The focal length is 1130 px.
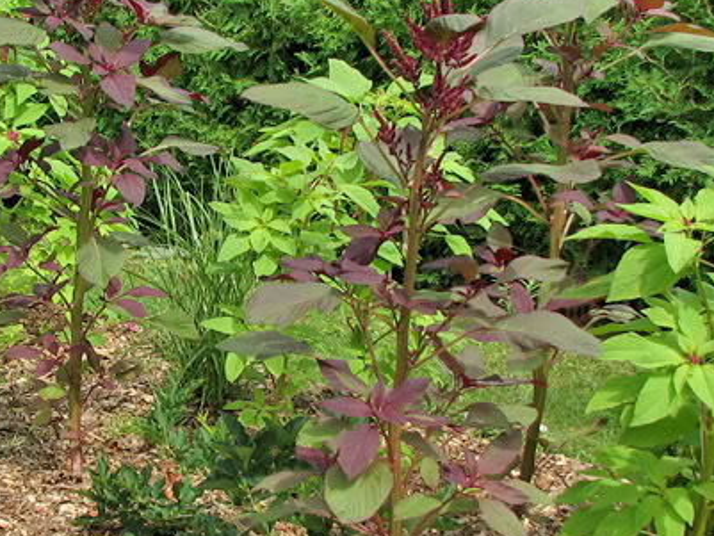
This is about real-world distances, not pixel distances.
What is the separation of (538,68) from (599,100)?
2831 mm

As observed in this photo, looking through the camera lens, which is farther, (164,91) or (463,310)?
(164,91)

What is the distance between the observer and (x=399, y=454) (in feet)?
7.43

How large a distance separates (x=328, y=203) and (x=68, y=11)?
34.1 inches

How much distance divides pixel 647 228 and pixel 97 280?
4.49ft

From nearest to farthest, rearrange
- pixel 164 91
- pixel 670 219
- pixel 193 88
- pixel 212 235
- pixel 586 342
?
1. pixel 586 342
2. pixel 670 219
3. pixel 164 91
4. pixel 212 235
5. pixel 193 88

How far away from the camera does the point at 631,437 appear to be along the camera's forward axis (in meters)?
2.54

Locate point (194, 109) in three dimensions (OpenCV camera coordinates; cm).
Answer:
(-90, -88, 626)

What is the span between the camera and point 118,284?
3218 mm

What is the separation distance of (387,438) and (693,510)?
700mm

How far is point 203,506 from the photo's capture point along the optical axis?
9.76 feet

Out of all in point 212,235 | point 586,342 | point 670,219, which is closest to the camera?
point 586,342

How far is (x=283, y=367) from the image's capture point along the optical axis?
3.05 m

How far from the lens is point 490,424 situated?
7.11 ft

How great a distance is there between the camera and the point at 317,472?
2275mm

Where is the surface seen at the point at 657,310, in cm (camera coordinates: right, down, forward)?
(62, 9, 240)

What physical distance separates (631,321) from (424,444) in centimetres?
82

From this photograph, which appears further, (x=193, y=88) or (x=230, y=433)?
(x=193, y=88)

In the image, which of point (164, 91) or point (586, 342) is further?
point (164, 91)

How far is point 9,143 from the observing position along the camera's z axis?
368 cm

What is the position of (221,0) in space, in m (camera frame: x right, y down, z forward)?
(-0.77, -1.52, 6.41)

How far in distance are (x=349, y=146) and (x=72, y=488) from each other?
1282mm

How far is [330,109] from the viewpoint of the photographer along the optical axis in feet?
6.56
